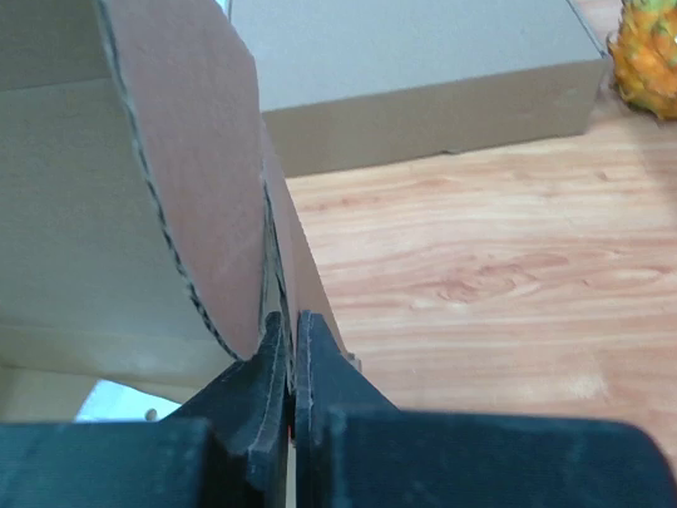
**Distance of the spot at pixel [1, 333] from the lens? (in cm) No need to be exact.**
27 cm

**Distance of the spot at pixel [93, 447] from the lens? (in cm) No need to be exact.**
3 cm

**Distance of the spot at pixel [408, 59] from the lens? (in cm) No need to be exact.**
38 cm

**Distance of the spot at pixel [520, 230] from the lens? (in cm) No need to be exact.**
36 cm

